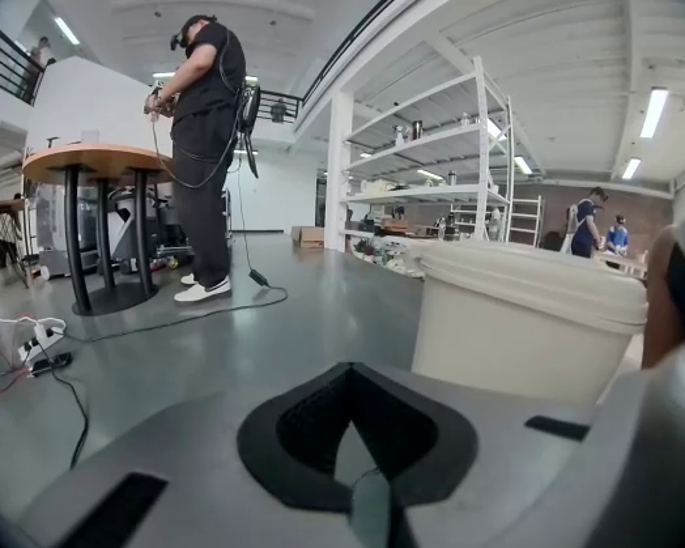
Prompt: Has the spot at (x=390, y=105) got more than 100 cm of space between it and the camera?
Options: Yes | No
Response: Yes

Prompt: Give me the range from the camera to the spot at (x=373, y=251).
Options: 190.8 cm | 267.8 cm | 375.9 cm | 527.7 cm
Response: 267.8 cm

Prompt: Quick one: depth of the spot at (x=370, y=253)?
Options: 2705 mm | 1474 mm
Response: 2705 mm

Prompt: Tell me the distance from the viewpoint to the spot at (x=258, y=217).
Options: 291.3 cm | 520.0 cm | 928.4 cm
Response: 520.0 cm

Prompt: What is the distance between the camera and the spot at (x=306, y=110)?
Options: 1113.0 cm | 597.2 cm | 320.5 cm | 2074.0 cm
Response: 320.5 cm

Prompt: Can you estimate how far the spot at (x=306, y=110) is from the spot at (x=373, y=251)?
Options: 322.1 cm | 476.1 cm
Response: 322.1 cm

